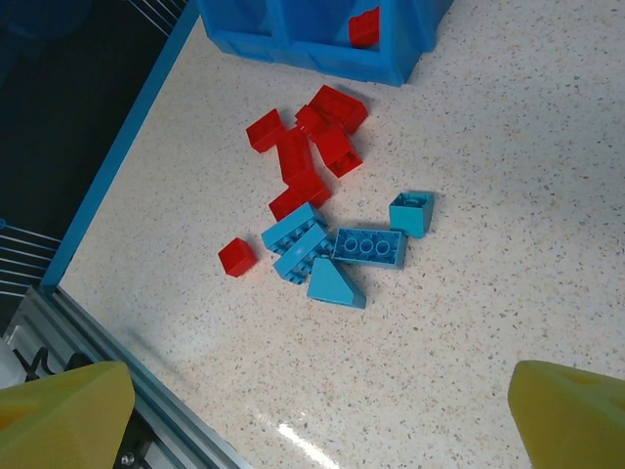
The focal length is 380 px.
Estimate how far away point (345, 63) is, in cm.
40.3
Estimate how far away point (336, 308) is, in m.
0.376
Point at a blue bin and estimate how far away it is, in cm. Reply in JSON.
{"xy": [300, 33], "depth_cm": 44.3}
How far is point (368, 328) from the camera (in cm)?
35.4
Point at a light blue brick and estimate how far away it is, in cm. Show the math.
Pixel: (376, 248)
Endpoints: (336, 243), (404, 250)
Span in the image = sqrt((404 - 336)**2 + (250 - 243)**2) = 68 px
Physical span ~ 6.8 cm
Depth = focal length * physical span / span in the image = 380 * 6.8 / 68 = 38.0 cm
